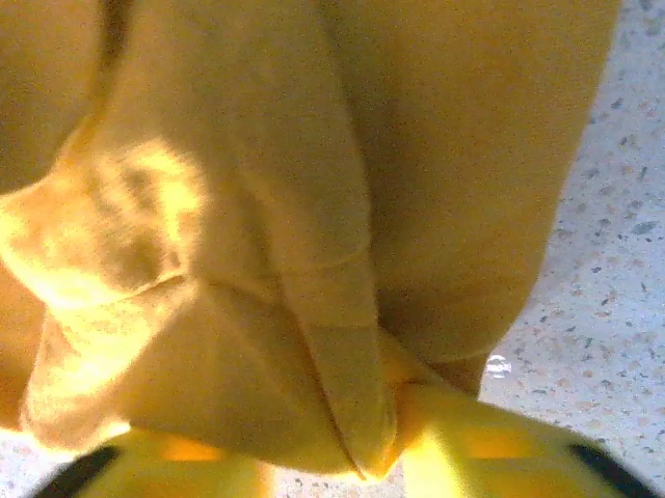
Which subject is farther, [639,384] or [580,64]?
[639,384]

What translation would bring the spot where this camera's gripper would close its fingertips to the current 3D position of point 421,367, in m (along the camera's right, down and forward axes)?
(0.019, -0.008, 0.001)

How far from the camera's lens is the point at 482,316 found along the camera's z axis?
95 millimetres

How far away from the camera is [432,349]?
0.10 m

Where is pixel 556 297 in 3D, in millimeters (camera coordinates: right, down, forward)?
(52, 10, 95)

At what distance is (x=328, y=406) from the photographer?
0.271ft

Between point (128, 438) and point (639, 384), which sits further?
point (639, 384)

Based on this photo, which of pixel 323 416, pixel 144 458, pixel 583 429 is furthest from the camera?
pixel 583 429

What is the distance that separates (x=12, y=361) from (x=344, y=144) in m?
0.12

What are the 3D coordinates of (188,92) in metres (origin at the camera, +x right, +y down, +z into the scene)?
(-0.029, -0.032, 0.080)

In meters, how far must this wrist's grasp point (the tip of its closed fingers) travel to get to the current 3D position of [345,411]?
0.01

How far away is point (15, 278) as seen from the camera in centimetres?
11.0

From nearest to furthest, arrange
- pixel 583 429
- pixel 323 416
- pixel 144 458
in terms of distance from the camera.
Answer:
pixel 144 458 < pixel 323 416 < pixel 583 429

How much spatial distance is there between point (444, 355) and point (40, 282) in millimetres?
94

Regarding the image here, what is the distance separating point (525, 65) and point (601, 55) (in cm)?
1.4

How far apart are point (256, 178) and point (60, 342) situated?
2.61 inches

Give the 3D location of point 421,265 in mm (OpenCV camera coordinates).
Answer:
(19, 3, 91)

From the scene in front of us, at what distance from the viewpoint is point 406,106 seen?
8.3 cm

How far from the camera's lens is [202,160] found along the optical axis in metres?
0.08

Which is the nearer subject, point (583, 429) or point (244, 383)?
point (244, 383)

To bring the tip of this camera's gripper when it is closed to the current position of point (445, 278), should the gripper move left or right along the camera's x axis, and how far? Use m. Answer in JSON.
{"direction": "right", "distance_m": 0.024}

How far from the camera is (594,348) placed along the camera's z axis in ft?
0.32

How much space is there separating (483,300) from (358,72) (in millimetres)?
57

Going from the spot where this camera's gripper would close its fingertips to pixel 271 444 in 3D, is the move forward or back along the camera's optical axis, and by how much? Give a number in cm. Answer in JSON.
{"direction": "back", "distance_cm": 1.8}

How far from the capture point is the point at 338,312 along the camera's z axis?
0.08m

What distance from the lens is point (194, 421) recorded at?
0.07m
